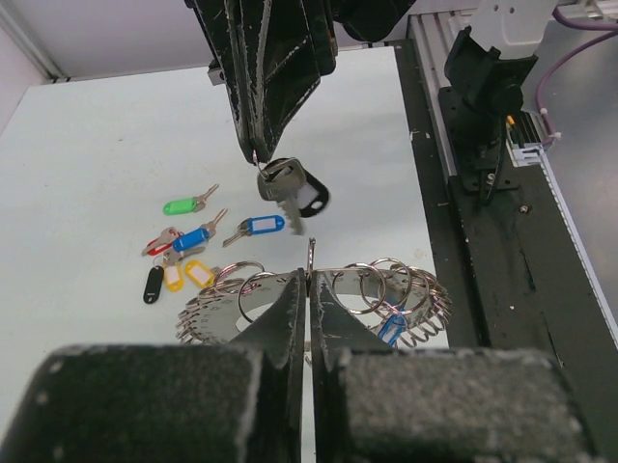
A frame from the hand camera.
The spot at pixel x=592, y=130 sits 20.2 in from the camera.
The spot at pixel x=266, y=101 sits 6.8 in from the camera.
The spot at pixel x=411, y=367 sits 1.3 in from the camera.
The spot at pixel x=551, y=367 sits 1.4 in from the camera.
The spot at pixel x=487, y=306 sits 16.0 in from the camera.
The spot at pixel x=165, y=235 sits 19.8 in from the camera.
